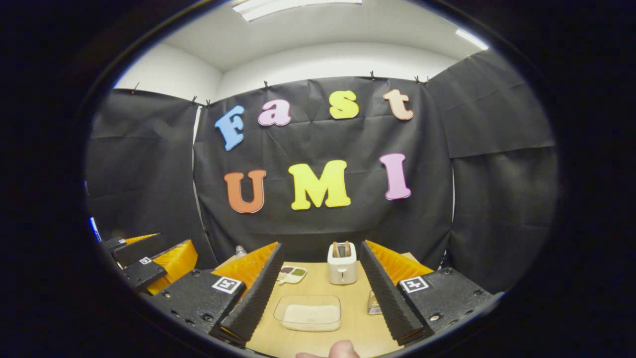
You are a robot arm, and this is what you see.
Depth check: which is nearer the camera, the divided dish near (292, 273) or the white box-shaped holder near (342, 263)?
Should be the white box-shaped holder.

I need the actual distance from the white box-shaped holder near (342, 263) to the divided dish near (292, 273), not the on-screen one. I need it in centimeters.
Somewhere around 30.8cm.

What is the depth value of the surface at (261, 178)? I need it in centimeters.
Approximately 96.6cm.

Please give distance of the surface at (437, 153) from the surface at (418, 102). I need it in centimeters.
It's about 48.1cm.

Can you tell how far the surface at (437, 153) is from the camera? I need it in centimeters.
86.0cm or so.

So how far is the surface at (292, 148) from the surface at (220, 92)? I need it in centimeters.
roughly 109.5cm

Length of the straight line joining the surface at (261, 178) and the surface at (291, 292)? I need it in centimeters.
Around 76.6cm, point to point.

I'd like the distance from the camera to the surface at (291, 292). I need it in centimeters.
It's about 54.4cm away.

